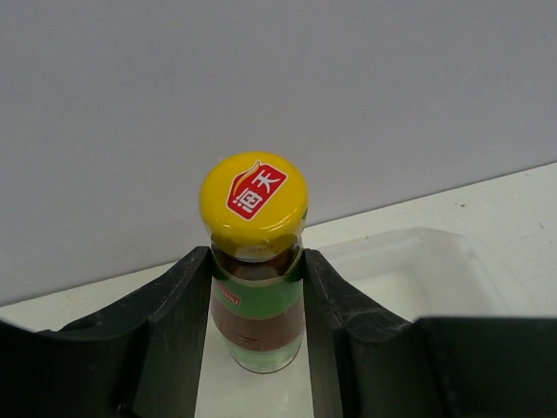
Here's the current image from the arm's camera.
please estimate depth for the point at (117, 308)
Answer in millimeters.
Approx. 86 millimeters.
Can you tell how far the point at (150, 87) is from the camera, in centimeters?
Approx. 20.2 centimeters.
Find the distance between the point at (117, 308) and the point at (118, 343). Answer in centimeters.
Approx. 2.8 centimeters.
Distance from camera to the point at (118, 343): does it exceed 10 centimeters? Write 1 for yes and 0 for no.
0
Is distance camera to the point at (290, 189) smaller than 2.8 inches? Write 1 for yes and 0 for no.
0
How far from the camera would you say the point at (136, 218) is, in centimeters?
Approx. 29.1 centimeters.
